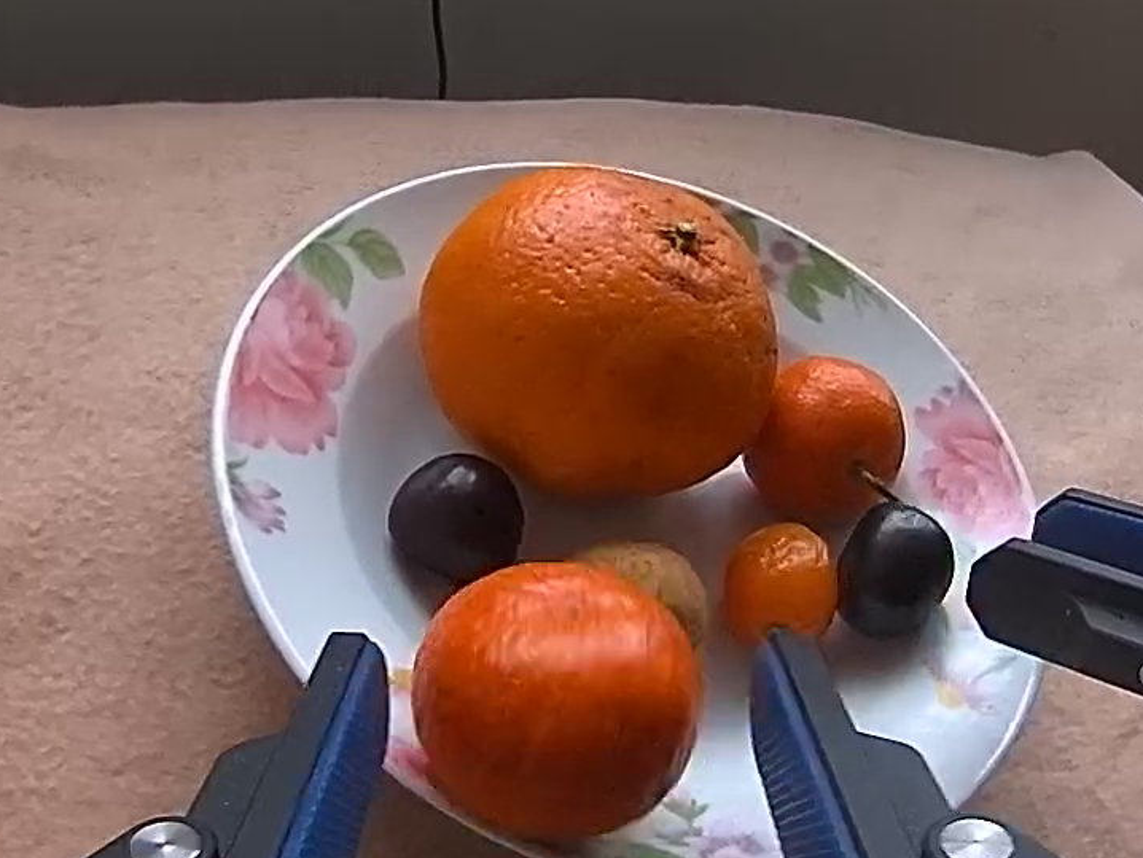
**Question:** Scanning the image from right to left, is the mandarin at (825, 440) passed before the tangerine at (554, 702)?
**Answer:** yes

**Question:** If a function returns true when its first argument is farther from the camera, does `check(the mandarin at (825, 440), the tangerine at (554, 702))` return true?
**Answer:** yes

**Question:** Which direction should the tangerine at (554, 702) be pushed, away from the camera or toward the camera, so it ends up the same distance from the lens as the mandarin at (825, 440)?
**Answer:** away from the camera

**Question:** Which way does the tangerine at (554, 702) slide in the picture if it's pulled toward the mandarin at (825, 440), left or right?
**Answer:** right

